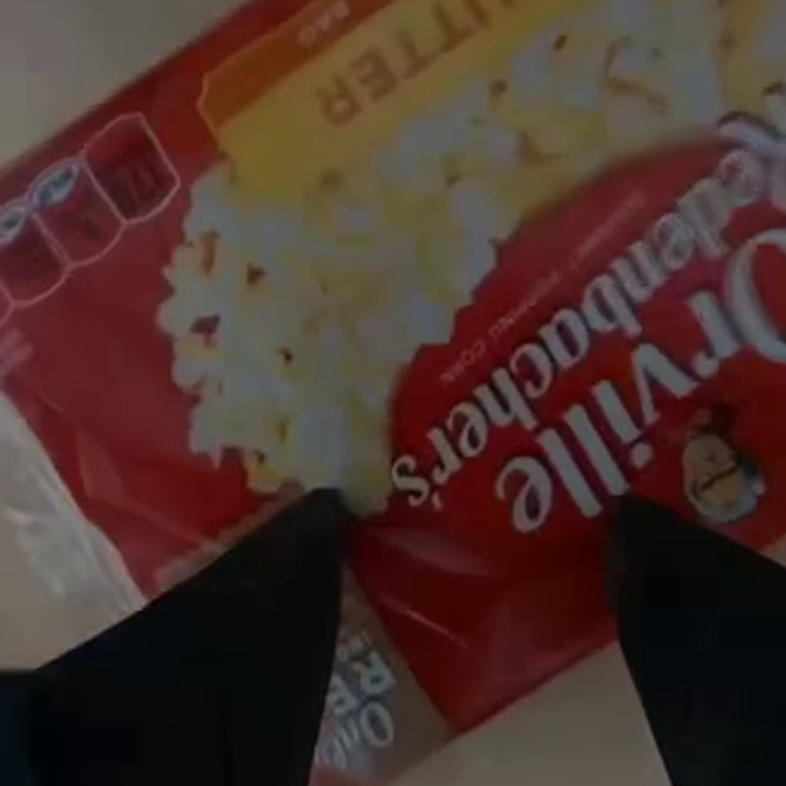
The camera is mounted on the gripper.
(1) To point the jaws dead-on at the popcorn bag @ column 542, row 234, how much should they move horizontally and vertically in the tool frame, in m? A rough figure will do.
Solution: Right by 0.01 metres, up by 0.04 metres
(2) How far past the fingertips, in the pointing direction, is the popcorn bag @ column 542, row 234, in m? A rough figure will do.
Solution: 0.01 metres
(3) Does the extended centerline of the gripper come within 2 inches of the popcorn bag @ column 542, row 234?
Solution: Yes
